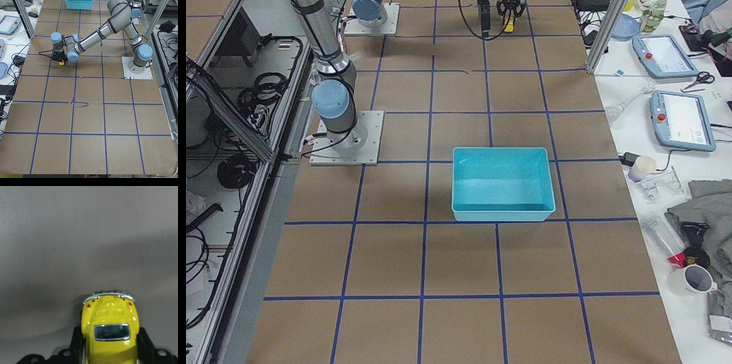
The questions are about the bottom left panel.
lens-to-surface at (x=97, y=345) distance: 126 millimeters
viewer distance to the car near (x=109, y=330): 129 millimeters
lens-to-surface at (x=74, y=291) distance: 151 millimeters
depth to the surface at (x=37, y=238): 141 millimeters
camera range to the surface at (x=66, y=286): 150 millimeters
